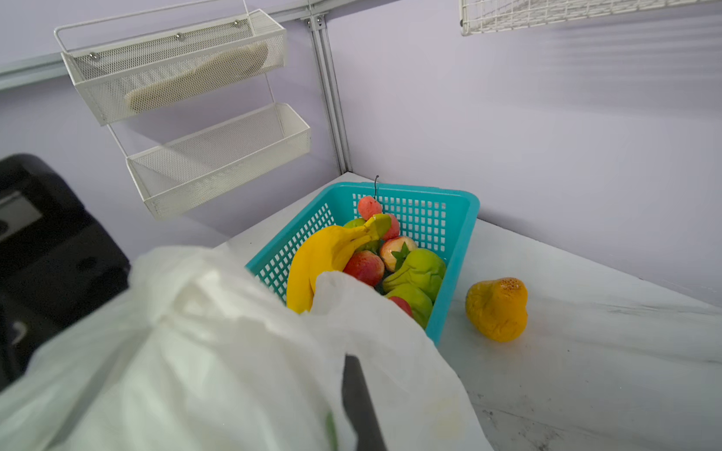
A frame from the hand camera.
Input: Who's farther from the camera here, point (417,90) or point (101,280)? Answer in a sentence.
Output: When point (417,90) and point (101,280) are compared by camera distance, the farther is point (417,90).
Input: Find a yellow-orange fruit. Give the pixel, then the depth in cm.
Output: (497,309), 34.5 centimetres
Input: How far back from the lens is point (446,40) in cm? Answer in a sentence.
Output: The distance between the camera and point (446,40) comes out to 46.9 centimetres.
